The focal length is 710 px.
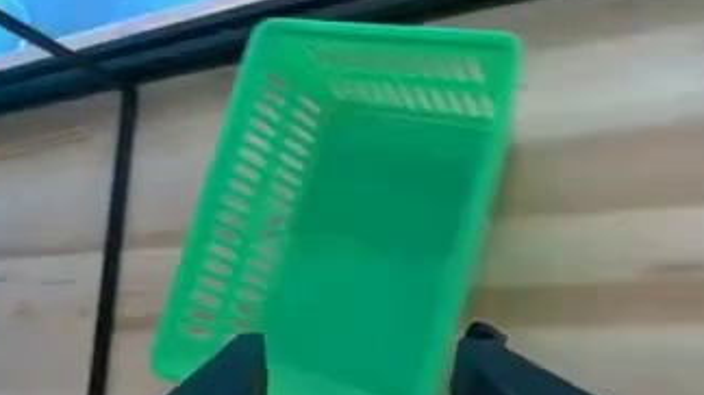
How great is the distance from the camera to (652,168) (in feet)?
0.925

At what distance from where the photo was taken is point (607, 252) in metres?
0.279

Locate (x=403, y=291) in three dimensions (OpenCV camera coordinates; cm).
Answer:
(2.1, 4.1, 30.2)

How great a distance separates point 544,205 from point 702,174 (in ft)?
0.189

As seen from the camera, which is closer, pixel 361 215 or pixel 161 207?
pixel 361 215

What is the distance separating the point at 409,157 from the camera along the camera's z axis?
31.7 cm

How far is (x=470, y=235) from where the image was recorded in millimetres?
244

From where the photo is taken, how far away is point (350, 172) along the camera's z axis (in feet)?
1.069

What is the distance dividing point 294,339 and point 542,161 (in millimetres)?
131

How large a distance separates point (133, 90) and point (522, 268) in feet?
0.775

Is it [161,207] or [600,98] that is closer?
[600,98]

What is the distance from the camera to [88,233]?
0.381 metres

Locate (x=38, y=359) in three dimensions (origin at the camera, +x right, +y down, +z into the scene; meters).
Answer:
(-0.173, 0.089, 0.370)

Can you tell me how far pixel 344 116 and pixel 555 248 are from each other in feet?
0.368

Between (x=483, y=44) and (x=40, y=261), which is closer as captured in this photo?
(x=483, y=44)

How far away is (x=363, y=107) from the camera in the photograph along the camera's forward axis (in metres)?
0.327

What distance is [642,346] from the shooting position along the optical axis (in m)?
0.264

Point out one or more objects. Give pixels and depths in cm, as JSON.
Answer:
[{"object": "green basket", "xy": [348, 220], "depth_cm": 32.1}]
